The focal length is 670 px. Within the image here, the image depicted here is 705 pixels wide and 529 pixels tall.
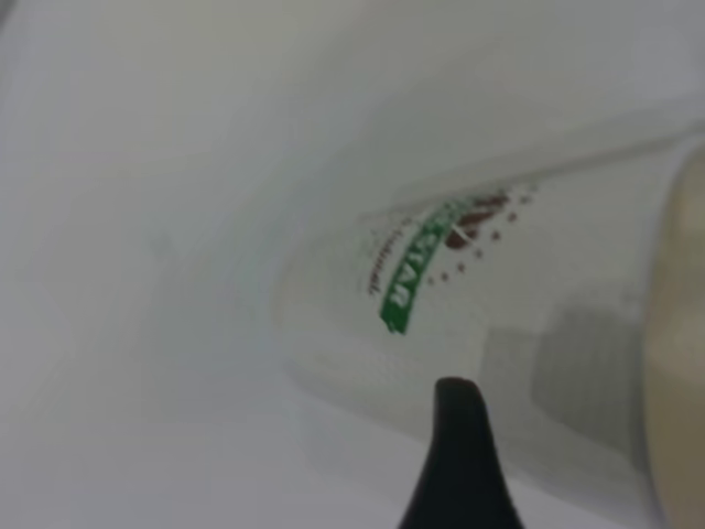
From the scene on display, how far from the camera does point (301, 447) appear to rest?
1.044 ft

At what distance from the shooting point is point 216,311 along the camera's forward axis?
333 millimetres

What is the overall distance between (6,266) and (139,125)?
173 millimetres

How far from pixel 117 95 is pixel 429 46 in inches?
7.01

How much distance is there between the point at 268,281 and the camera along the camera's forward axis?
1.003ft

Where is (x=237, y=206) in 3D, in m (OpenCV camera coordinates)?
(-0.056, -0.030, 0.310)

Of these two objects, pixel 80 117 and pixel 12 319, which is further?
pixel 12 319

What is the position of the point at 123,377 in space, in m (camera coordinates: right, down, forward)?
(-0.136, 0.060, 0.391)

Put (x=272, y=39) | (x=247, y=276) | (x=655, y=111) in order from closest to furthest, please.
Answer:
1. (x=655, y=111)
2. (x=272, y=39)
3. (x=247, y=276)

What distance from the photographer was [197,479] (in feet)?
1.212

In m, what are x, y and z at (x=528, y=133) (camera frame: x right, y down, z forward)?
(0.056, -0.046, 0.224)

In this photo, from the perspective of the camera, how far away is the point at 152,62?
1.051 feet

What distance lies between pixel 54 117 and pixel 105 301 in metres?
0.105

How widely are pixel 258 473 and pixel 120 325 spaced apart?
11.8cm

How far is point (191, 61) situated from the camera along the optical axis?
0.306 metres

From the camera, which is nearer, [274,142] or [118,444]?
[274,142]

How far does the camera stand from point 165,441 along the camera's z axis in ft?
1.245

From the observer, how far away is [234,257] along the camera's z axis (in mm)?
318

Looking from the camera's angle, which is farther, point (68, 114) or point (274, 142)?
point (68, 114)

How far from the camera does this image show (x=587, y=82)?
0.692 ft

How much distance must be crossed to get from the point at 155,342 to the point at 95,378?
0.225 ft

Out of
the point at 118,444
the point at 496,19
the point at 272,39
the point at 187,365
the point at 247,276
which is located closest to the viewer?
the point at 496,19

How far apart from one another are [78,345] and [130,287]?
0.072 m
